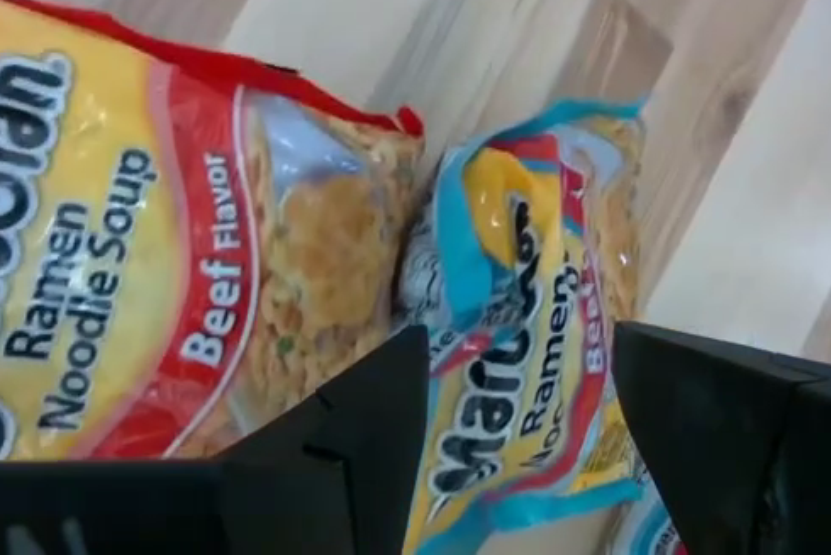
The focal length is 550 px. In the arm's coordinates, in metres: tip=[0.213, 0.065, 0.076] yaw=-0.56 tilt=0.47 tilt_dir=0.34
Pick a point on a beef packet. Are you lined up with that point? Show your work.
Beef packet: pixel (519, 272)
Spot straight below the gripper: (488, 339)
Error right in the picture: about 0.007 m
Error up in the picture: about 0.015 m
Picture right, in the arm's axes = (cos(yaw), sin(yaw)) = (cos(-0.56), sin(-0.56)) = (0.847, -0.531)
Picture up, in the arm's axes = (-sin(yaw), cos(yaw)) = (0.531, 0.847)
Move = error right * picture right + error up * picture up = 0.007 * (0.847, -0.531) + 0.015 * (0.531, 0.847) = (0.014, 0.009) m
New position = tip + move = (0.213, 0.065) + (0.014, 0.009) = (0.227, 0.074) m
Length of the move = sqrt(0.014^2 + 0.009^2) = 0.017 m
Lined up (within 0.02 m)? 0.017 < 0.02, so yes
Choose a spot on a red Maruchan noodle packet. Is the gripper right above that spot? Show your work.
Red Maruchan noodle packet: pixel (168, 197)
Spot straight below the gripper: (488, 339)
Error right in the picture: about -0.073 m
Error up in the picture: about 0.033 m
Picture right, in the arm's axes = (cos(yaw), sin(yaw)) = (cos(-0.56), sin(-0.56)) = (0.847, -0.531)
Picture up, in the arm's axes = (-sin(yaw), cos(yaw)) = (0.531, 0.847)
Move = error right * picture right + error up * picture up = -0.073 * (0.847, -0.531) + 0.033 * (0.531, 0.847) = (-0.044, 0.067) m
New position = tip + move = (0.213, 0.065) + (-0.044, 0.067) = (0.169, 0.132) m
Length of the move = sqrt((-0.044)^2 + 0.067^2) = 0.080 m
Lined up (within 0.02 m)? 0.080 >= 0.02, so no
